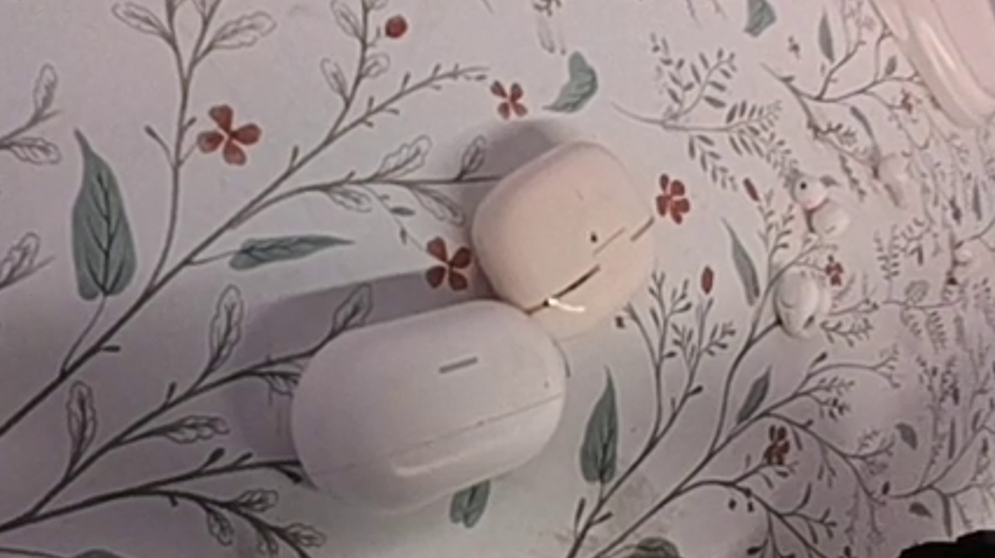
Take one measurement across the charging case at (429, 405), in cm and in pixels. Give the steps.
Real size ≈ 3.8 cm
Endpoints: (409, 318), (451, 493)
Size in the image = sqrt((451 - 409)^2 + (493 - 318)^2) = 180 px
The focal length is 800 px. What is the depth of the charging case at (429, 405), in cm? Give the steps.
Distance from the camera = focal length * real size / size in the image = 800 * 3.8 / 180 = 16.9 cm
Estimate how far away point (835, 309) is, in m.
0.307
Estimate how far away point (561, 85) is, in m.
0.227
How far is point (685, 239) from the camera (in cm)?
25.2
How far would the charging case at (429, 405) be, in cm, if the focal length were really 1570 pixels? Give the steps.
Distance from the camera = focal length * real size / size in the image = 1570 * 3.8 / 180 = 33.1 cm
